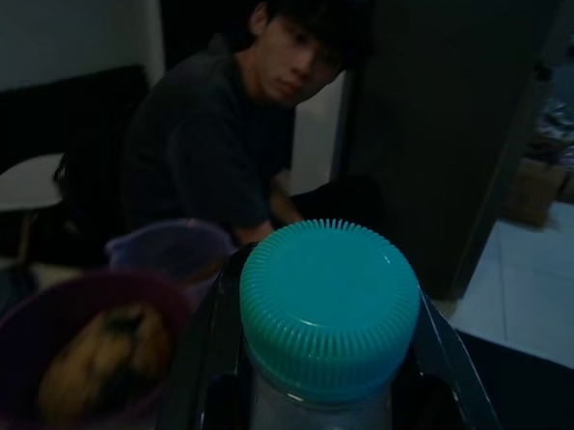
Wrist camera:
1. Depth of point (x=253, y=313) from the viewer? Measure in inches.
2.5
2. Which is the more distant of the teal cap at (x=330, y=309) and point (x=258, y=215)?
point (x=258, y=215)
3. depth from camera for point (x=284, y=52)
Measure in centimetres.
69.9
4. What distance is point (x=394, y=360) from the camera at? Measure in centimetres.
6.2
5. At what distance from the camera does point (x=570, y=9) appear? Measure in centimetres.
99.4
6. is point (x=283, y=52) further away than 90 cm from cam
no
